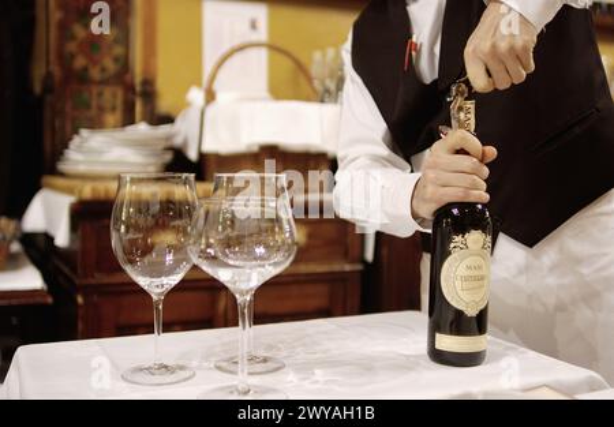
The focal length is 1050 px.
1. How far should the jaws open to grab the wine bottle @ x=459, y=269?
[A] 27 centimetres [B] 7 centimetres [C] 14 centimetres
B
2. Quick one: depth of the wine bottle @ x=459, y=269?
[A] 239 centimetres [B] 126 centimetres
B
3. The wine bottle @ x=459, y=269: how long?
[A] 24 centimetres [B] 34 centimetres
B
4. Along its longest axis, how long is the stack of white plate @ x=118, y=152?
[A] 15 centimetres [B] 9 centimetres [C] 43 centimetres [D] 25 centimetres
D
